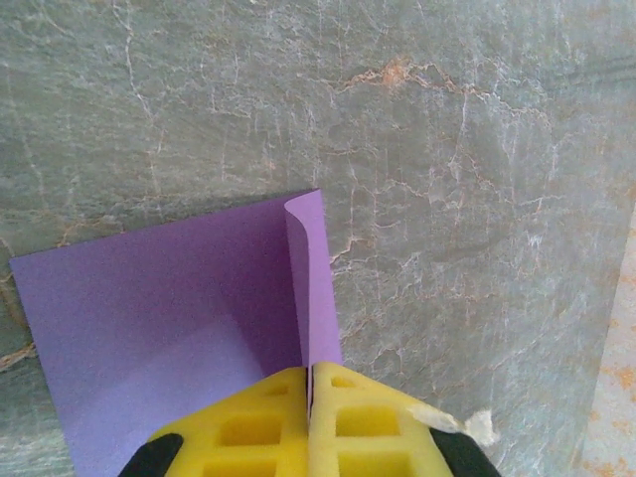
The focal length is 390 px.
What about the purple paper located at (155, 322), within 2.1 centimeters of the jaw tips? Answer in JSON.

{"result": false}

